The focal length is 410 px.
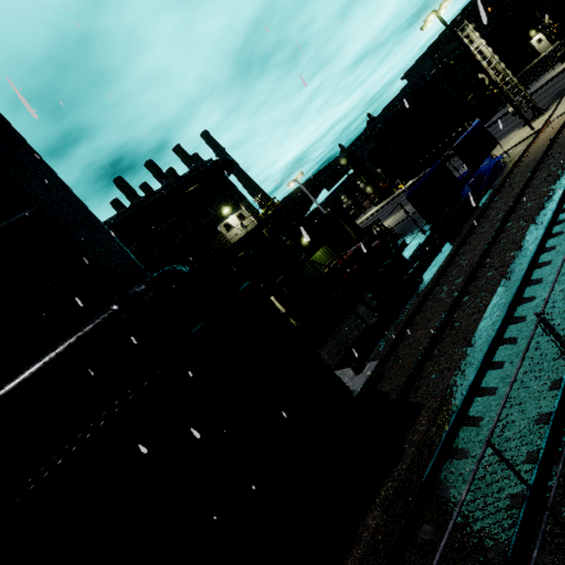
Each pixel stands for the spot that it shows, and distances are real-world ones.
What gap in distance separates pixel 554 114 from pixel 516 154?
12.9 ft

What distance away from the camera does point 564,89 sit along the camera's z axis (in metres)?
30.7

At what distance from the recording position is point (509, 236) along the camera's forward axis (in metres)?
14.2

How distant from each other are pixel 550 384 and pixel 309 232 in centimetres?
2035

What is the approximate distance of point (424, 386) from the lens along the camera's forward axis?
10404 millimetres

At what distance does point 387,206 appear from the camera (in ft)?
192

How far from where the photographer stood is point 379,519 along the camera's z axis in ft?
26.2

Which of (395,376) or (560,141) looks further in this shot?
(560,141)

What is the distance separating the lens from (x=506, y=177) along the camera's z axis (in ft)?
66.6

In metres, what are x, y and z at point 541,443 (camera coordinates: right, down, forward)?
(4.11, 2.53, 6.36)

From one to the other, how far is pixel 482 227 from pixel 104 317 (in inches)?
591

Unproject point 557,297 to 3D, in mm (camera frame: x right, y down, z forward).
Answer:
(6332, 337, 9079)

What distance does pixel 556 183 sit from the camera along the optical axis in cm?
1501

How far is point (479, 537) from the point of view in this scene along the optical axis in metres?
5.96

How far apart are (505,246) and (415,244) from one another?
36.9ft

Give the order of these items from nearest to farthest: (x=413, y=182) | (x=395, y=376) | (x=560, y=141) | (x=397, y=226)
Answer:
1. (x=395, y=376)
2. (x=560, y=141)
3. (x=397, y=226)
4. (x=413, y=182)

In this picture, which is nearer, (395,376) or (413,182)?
(395,376)

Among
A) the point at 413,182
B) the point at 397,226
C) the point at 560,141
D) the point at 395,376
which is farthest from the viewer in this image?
the point at 413,182

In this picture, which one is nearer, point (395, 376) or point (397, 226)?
point (395, 376)

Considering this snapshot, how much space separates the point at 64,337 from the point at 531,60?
67.2m

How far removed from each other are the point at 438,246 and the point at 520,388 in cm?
1305

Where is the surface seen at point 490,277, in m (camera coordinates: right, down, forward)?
(6.66, -0.18, 12.71)

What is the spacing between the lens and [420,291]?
55.8 ft
